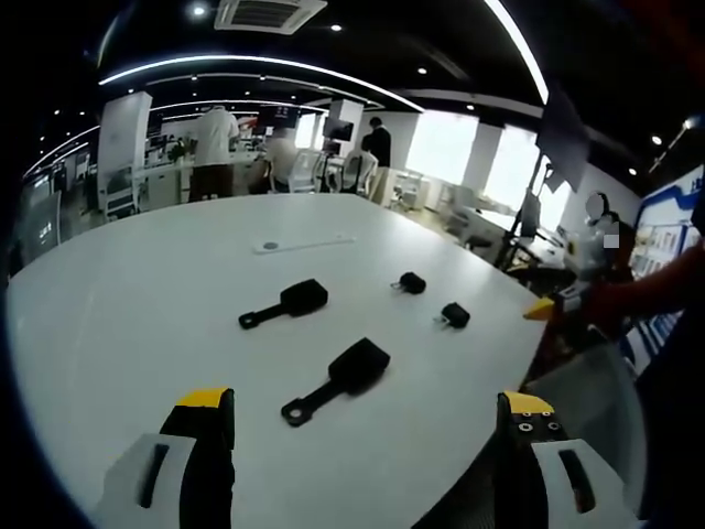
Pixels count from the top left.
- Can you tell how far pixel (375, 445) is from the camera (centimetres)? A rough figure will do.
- Depth: 21 centimetres.
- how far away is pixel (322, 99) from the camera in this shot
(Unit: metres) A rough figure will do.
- Close to 5.00 metres.
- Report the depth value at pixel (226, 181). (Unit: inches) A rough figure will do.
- It's 86 inches away.
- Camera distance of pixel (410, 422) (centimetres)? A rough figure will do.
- Maybe 24 centimetres.
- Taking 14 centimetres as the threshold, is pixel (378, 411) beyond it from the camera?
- Yes
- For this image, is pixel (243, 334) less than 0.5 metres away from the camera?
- Yes
